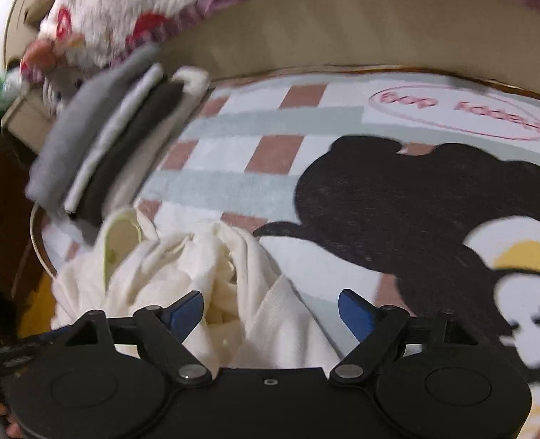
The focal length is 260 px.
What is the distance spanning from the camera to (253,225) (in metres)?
0.304

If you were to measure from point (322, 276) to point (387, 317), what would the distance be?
16.0 centimetres

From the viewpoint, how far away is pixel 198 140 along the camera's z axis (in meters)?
0.450

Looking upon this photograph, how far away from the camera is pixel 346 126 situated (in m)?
0.322

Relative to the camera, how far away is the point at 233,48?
0.451m

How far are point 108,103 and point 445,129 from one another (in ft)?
1.718

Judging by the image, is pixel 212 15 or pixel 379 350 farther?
pixel 212 15

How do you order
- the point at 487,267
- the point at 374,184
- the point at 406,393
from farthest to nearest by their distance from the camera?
1. the point at 374,184
2. the point at 487,267
3. the point at 406,393

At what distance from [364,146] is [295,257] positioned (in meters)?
0.158

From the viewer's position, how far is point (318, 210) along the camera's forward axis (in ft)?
0.915

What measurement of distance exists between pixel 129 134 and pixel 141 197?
119 mm

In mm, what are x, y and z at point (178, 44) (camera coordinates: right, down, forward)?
(-201, -391, 467)

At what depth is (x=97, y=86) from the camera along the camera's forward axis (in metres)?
0.350

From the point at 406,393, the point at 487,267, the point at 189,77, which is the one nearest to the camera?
the point at 406,393

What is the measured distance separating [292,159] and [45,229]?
0.653 metres

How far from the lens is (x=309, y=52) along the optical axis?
0.401 meters

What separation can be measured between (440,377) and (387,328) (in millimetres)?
30

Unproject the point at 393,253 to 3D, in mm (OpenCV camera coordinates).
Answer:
(114, 31, 223)

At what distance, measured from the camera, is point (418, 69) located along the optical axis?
324 millimetres

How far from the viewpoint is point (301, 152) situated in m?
0.331

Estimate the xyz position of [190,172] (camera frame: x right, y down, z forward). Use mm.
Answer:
(-128, -76, 409)

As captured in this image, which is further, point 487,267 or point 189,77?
point 189,77
